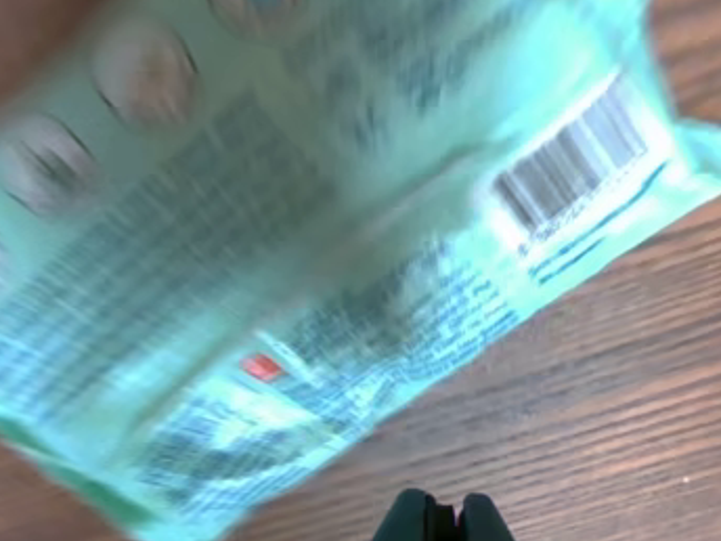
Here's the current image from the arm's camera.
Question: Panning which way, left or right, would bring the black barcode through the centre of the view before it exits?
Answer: Right.

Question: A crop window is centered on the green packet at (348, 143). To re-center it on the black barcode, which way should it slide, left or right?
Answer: Right.

